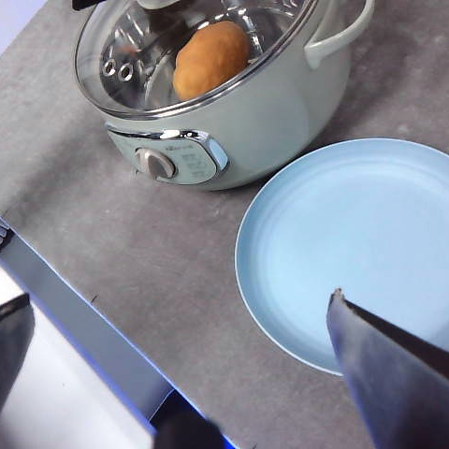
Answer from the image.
Q1. To put a marker next to the lid on the side nearest the steamer, should it go on the left or right of the lid in the photo? Answer in JSON.
A1. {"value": "right"}

Q2. If you reflected this image in a mirror held along its side edge, would the reflection show the steamer to the left or right of the lid? Answer in JSON.
A2. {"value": "left"}

